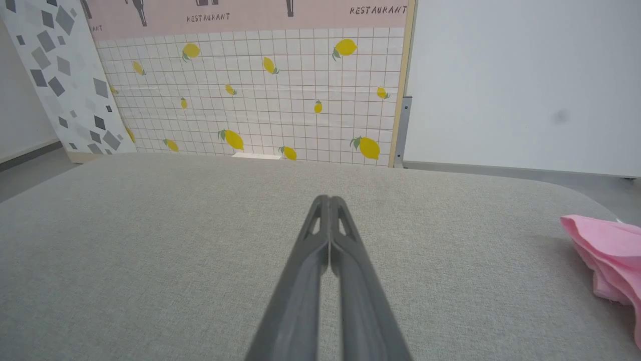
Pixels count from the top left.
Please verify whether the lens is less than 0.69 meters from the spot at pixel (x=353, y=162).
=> No.
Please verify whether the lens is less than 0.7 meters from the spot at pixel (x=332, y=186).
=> Yes.
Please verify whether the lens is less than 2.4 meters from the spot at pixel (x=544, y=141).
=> Yes.
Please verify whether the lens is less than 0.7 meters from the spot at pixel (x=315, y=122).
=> No.
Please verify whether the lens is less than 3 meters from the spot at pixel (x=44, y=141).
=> Yes.
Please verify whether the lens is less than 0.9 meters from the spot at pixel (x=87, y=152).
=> No.
